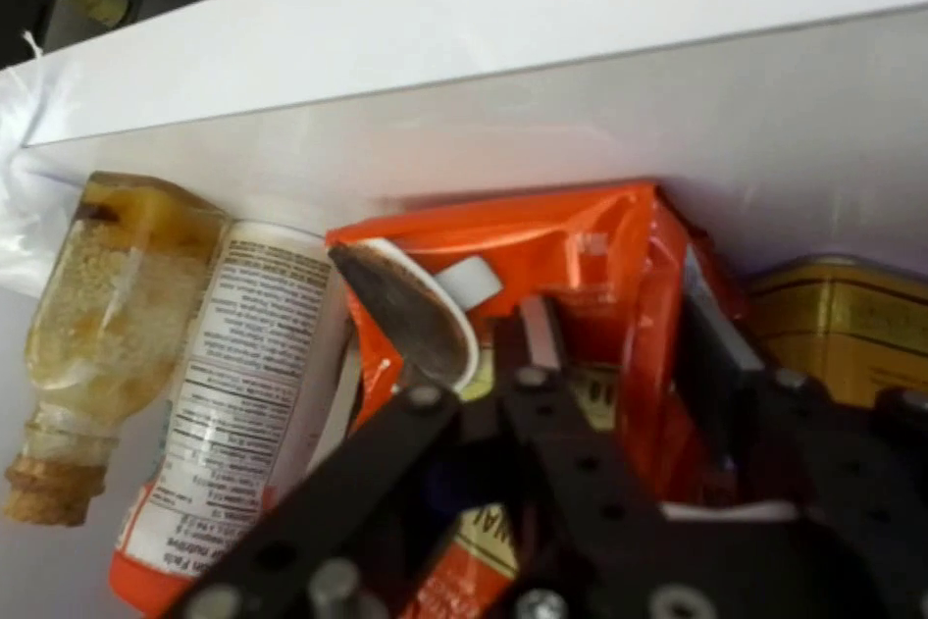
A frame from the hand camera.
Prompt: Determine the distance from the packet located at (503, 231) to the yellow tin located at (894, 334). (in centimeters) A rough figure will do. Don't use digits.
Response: Nine centimetres.

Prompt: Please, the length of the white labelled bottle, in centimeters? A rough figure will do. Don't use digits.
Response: Thirteen centimetres.

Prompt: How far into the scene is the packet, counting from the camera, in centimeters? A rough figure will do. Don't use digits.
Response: Seventeen centimetres.

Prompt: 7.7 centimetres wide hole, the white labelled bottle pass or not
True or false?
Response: True.

